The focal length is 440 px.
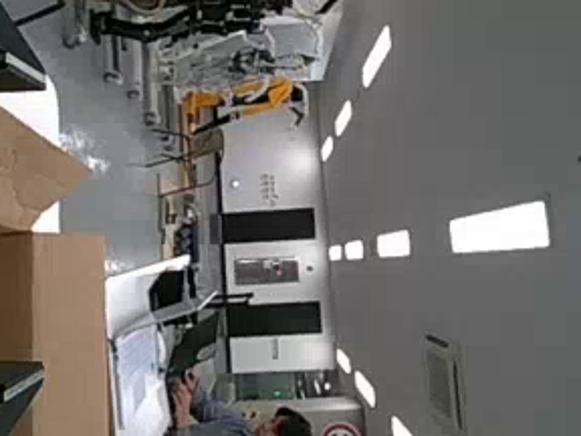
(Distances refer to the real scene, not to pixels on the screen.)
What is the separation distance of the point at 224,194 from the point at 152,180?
3661 millimetres

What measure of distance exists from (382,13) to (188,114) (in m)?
2.904

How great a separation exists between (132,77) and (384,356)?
188.83 inches

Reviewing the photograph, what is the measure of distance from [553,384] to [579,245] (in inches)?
34.87

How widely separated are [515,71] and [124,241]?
2.996m

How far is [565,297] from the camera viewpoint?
2.589m

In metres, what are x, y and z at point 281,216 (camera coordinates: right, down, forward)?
(-0.194, -0.016, 8.195)

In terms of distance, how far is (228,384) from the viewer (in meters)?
8.426

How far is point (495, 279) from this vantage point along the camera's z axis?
129.82 inches

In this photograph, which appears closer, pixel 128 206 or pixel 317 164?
pixel 128 206

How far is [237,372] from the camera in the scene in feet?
27.650

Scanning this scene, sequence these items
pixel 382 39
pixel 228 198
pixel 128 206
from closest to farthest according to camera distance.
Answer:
pixel 128 206
pixel 382 39
pixel 228 198

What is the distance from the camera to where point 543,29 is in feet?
8.716

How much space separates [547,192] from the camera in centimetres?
269.0

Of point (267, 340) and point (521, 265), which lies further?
point (267, 340)

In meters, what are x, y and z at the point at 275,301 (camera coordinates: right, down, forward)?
(-0.312, 1.609, 8.367)

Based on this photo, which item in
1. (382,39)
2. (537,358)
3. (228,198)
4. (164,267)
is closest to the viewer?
(164,267)

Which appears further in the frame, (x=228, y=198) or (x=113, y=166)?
(x=228, y=198)

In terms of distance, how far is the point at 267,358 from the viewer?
8.482 m

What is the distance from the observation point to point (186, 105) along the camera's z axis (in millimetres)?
6198

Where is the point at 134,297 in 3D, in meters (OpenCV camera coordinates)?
(-0.482, 0.246, 1.297)

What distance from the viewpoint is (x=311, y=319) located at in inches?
335.25

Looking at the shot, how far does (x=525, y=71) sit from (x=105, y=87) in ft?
9.498
